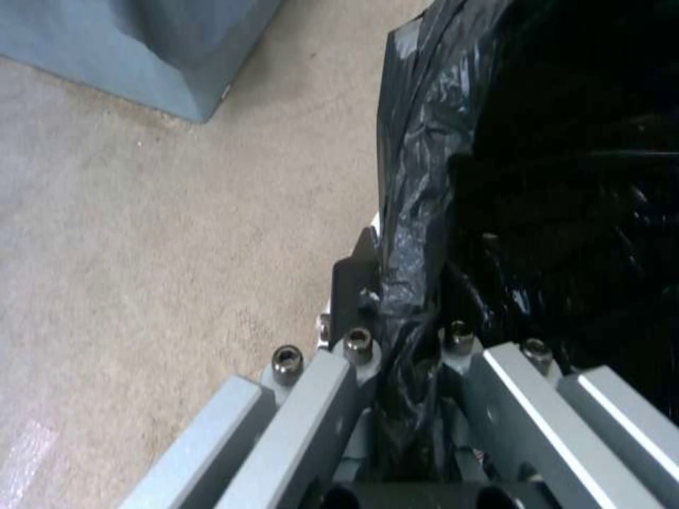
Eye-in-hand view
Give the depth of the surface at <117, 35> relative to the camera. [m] Approximately 0.476 m.
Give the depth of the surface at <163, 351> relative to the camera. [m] Approximately 0.421 m.
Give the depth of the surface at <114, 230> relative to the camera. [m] Approximately 0.498 m.
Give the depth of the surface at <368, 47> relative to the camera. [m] Approximately 0.581 m.
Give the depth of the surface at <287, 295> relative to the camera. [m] Approximately 0.434 m.
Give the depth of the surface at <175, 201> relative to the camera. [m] Approximately 0.505 m.
